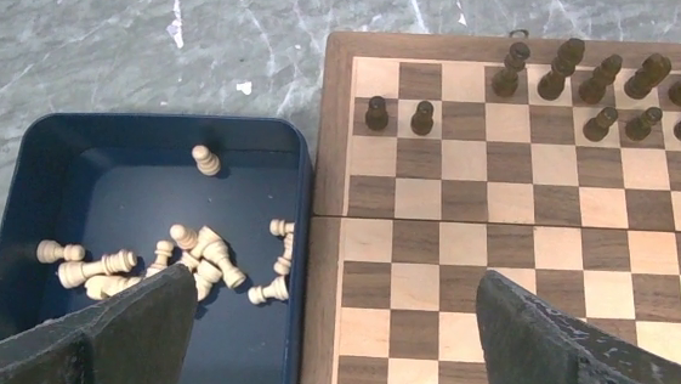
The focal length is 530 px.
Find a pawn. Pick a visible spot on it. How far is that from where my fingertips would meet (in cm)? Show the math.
Where the fingertips would meet: at (333, 277), depth ≈ 14.9 cm
Pawn: at (597, 126), depth ≈ 35.0 cm
Ahead = object depth − fingertip depth = 35.0 − 14.9 = 20.1 cm
Right of the fingertips ≈ 16.9 cm
Down from the fingertips ≈ -7.7 cm
Straight-line distance = √(ahead² + right² + down²) = √(20.1² + 16.9² + (-7.7)²) = 27.4 cm
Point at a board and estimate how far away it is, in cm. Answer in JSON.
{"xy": [608, 221], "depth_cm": 34.3}
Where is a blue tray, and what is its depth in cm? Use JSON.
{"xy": [108, 182], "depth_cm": 38.4}
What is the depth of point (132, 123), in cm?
34.9
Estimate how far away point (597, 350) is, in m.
0.088
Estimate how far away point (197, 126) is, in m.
0.349
